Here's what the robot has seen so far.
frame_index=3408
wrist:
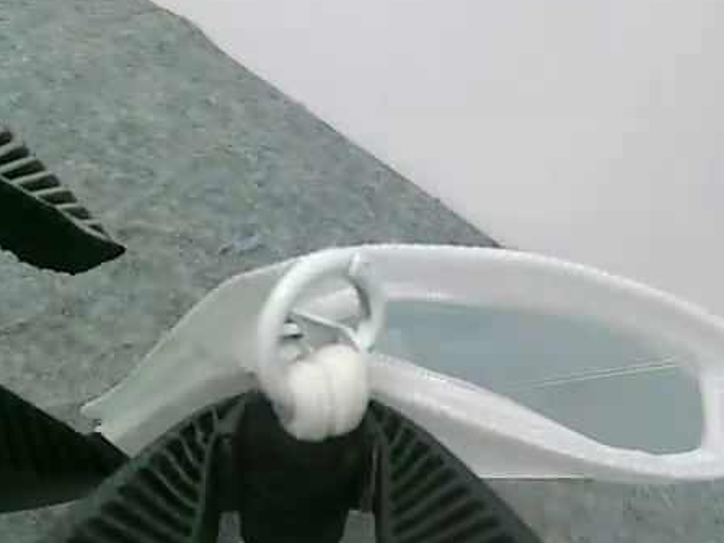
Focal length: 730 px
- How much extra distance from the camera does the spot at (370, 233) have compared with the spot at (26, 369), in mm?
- From the viewpoint, the spot at (370, 233) is farther than the spot at (26, 369) by approximately 155 millimeters.
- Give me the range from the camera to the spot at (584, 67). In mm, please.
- The distance between the camera and the spot at (584, 67) comes out to 440 millimeters.
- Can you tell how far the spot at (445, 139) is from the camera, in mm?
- The spot at (445, 139) appears at a camera distance of 500 millimeters.
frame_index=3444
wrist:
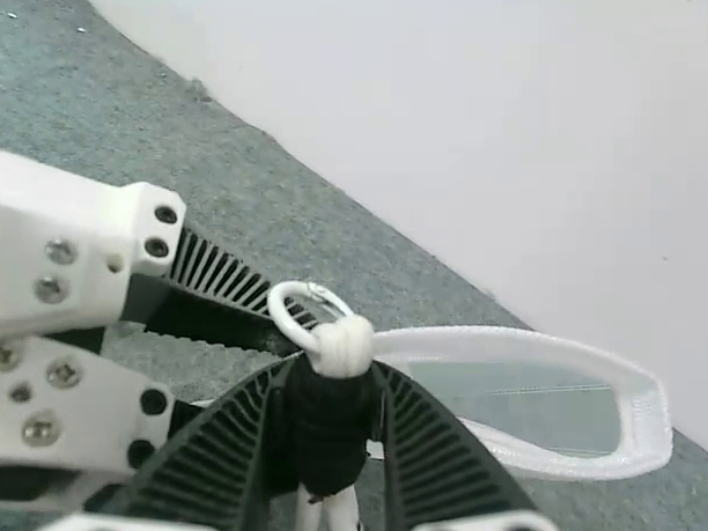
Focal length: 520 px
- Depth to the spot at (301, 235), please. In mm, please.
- In camera coordinates, the spot at (301, 235) has a depth of 474 millimeters.
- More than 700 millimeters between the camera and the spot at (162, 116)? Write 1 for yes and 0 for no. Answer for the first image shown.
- 0
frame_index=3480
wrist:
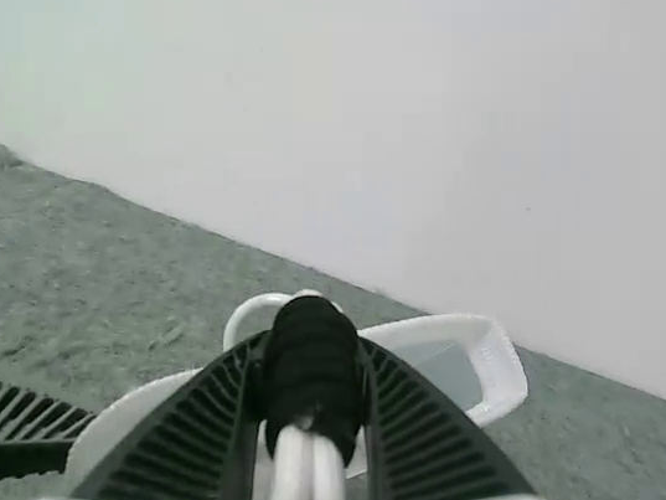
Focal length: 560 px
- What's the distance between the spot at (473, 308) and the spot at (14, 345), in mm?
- The segment joining the spot at (473, 308) and the spot at (14, 345) has a length of 366 millimeters.
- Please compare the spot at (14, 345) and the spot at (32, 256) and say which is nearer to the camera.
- When the spot at (14, 345) and the spot at (32, 256) are compared by distance to the camera, the closer is the spot at (14, 345).
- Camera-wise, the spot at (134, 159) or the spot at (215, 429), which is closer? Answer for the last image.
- Comparing the spot at (134, 159) with the spot at (215, 429), the nearer to the camera is the spot at (215, 429).
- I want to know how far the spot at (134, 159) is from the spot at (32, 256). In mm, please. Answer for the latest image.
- Straight-line distance, the spot at (134, 159) to the spot at (32, 256): 131 millimeters.
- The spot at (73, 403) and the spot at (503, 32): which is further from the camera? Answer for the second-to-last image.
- Of the two, the spot at (73, 403) and the spot at (503, 32), the farther is the spot at (503, 32).
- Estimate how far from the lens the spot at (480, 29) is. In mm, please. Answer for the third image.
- Measured from the camera, the spot at (480, 29) is 416 millimeters away.
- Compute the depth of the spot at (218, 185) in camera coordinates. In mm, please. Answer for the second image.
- The depth of the spot at (218, 185) is 485 millimeters.
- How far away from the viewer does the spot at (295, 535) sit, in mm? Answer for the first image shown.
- The range from the camera to the spot at (295, 535) is 123 millimeters.
